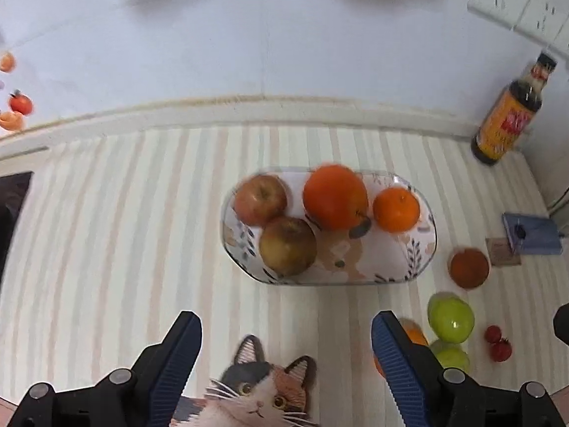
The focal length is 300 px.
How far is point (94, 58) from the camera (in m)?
0.320
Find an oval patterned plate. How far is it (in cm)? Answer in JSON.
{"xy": [424, 245], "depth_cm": 36.8}
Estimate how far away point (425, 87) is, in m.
0.404
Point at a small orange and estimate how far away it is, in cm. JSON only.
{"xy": [397, 209], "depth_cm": 35.1}
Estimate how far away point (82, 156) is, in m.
0.432
